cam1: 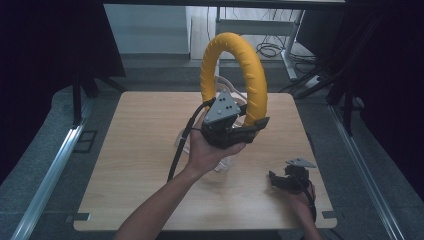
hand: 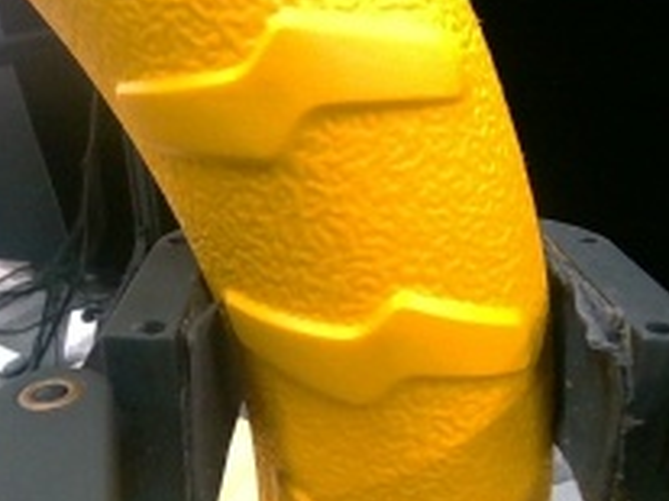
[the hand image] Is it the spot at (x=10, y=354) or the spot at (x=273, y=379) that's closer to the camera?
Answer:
The spot at (x=273, y=379).
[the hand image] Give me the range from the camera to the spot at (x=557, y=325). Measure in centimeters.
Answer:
Around 9 cm.
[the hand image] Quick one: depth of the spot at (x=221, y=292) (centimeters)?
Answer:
Around 9 cm.
